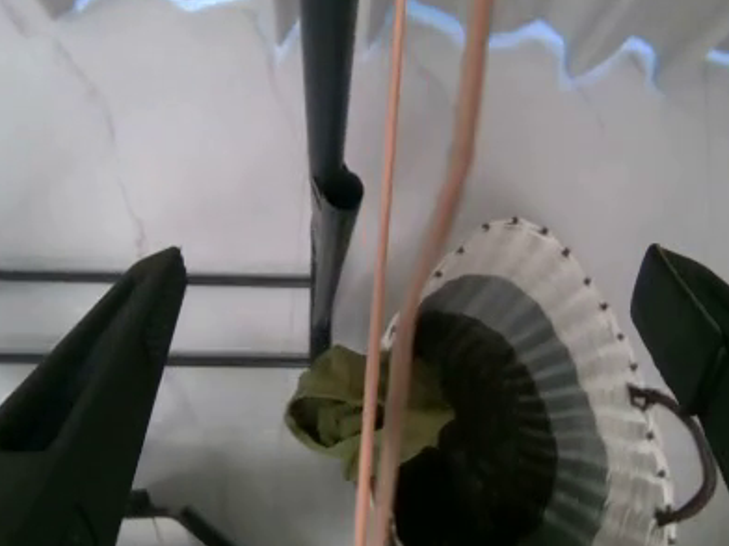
<question>So how far away from us is the spot at pixel column 590, row 264 in this picture (inches)?</question>
<answer>about 45.1 inches</answer>
<question>What distance is the spot at pixel column 60, row 242 from the camera at (inches)?</question>
<answer>about 42.3 inches</answer>
<question>How far is the spot at pixel column 149, row 142 from me, looking through this camera (inches)?</question>
<answer>about 43.9 inches</answer>
<question>How far is the spot at pixel column 60, row 242 from the spot at pixel column 149, row 142 (inches)?</question>
<answer>about 9.5 inches</answer>
<question>Guess how far the spot at pixel column 224, row 169 is from the lens. Give it in inches.</question>
<answer>about 44.0 inches</answer>
